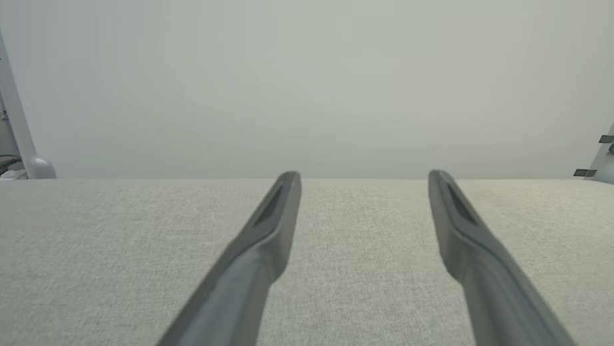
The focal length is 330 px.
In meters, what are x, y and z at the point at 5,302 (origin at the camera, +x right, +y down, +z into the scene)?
(-0.213, 0.092, 0.252)

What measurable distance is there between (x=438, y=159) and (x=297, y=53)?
1.223 feet

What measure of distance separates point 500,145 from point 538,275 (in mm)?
457

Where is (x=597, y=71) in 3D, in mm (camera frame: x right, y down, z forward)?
(600, -211, 580)

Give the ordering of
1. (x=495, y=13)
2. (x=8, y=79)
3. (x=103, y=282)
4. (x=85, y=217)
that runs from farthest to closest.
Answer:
(x=8, y=79), (x=495, y=13), (x=85, y=217), (x=103, y=282)

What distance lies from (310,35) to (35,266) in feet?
1.527

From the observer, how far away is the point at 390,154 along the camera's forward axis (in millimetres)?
676

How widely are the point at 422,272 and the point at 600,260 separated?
0.725 ft

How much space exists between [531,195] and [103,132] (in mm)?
741

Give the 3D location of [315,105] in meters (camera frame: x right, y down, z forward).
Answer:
(0.017, -0.130, 0.616)

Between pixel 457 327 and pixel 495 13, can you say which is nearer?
pixel 457 327

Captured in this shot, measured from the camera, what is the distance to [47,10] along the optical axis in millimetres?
531

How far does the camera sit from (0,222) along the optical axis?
332 mm

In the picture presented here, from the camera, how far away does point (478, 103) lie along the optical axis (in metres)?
0.617

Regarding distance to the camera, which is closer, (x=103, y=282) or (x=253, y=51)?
(x=103, y=282)

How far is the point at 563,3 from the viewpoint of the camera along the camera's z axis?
0.514 m

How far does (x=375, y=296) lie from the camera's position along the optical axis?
0.870 ft

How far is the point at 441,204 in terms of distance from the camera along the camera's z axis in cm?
9.0

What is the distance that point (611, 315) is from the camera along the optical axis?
254mm

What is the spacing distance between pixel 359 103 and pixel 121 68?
0.415 m

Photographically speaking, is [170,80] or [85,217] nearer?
[85,217]

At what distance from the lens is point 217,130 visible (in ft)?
2.110

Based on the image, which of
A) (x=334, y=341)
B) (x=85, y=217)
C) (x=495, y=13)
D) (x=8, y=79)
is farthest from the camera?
(x=8, y=79)
